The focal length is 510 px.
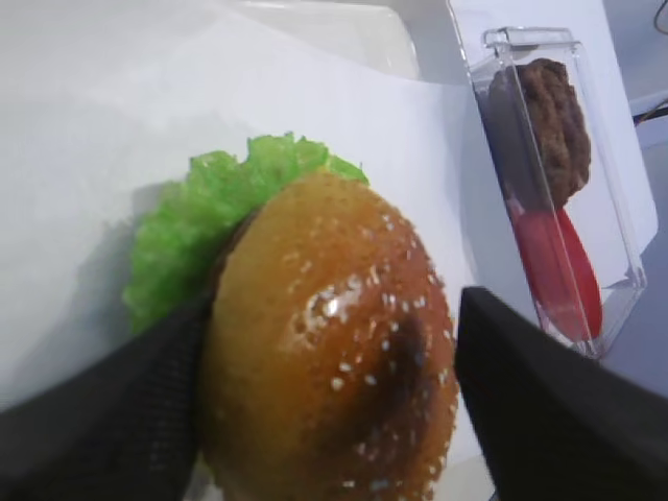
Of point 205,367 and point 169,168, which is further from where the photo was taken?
point 169,168

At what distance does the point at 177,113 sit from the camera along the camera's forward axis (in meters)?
0.176

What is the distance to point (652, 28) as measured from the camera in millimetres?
1056

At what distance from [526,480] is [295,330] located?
4.6cm

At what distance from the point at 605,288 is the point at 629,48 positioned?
37.35 inches

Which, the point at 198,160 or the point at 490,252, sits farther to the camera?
the point at 490,252

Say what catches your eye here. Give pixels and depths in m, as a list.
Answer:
- bun (334, 356): 0.097 m

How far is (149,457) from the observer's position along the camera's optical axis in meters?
0.079

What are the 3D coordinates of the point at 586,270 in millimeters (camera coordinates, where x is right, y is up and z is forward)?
(143, -25, 294)

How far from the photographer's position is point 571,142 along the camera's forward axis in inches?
11.07

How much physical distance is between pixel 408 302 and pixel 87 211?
98mm

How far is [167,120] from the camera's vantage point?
17.3 cm

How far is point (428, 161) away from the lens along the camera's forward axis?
11.24 inches

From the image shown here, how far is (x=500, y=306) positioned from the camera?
10.7cm

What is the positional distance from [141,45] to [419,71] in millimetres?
168

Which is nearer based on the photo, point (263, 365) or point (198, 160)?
point (263, 365)

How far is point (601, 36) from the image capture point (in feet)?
1.872

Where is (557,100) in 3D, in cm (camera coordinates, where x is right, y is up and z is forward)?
(12.0, 6.8, 27.8)
